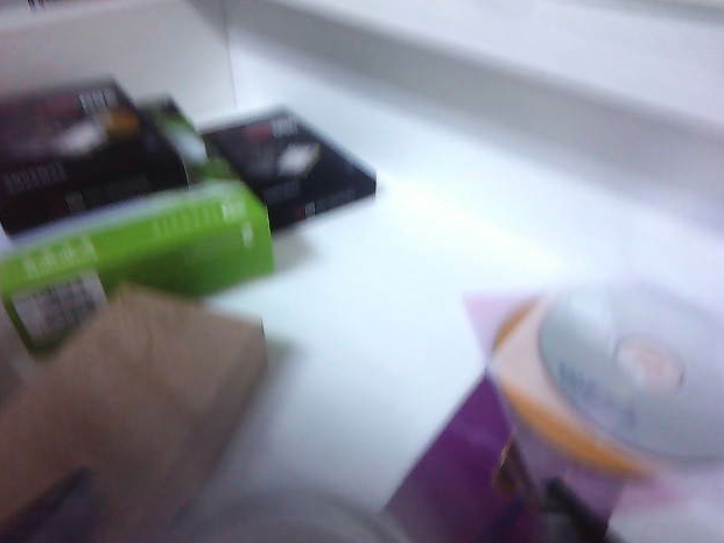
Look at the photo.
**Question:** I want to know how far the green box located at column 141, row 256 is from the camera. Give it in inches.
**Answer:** 11.3 in

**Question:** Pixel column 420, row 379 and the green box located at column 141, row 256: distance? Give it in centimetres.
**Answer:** 16.4 cm

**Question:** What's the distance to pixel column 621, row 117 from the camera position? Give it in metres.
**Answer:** 0.302 m

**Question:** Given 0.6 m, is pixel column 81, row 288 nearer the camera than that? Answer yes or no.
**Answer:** yes

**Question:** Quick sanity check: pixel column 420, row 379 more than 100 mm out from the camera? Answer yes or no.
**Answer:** yes

